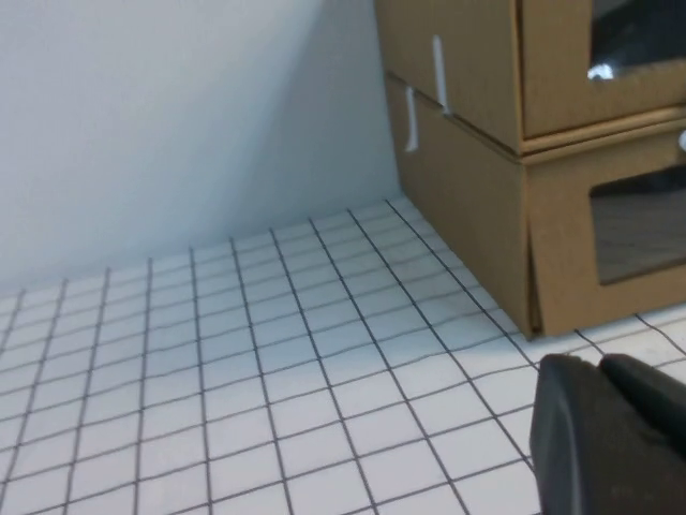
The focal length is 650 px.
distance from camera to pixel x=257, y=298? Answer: 0.648 m
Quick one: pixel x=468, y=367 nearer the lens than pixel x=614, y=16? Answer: no
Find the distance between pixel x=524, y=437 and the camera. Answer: 0.415 m
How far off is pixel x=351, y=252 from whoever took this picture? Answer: 0.697 m
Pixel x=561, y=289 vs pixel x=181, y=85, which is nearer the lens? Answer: pixel x=561, y=289
